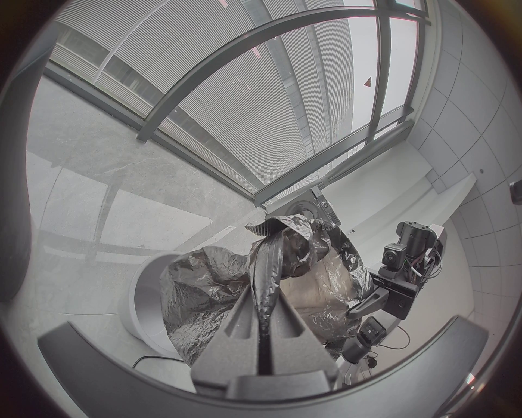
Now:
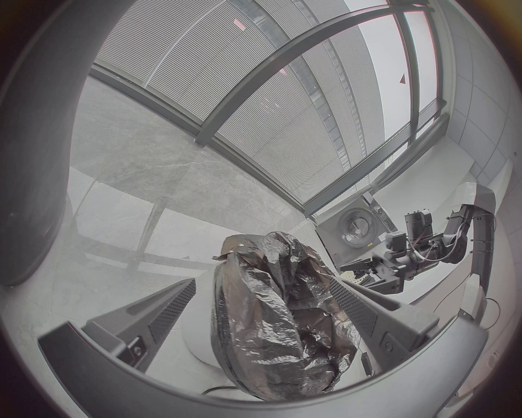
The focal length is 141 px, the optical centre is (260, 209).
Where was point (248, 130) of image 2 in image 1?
[192, 123]
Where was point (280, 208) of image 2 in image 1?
[225, 200]
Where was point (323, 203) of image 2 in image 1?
[273, 194]
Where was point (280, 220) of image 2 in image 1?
[222, 213]
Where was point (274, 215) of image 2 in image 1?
[215, 208]
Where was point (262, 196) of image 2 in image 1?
[205, 189]
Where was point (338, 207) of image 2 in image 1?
[288, 198]
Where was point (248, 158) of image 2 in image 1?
[194, 151]
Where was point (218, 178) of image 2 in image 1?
[156, 177]
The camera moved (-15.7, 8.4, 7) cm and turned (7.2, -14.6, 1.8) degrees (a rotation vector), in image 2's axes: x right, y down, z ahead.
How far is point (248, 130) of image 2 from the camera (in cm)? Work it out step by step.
In image 1: (192, 123)
Lens distortion: too large to triangulate
Estimated depth ≈ 84.4 cm
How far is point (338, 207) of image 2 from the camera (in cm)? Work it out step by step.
In image 1: (288, 198)
Lens distortion: too large to triangulate
Estimated depth ≈ 165.5 cm
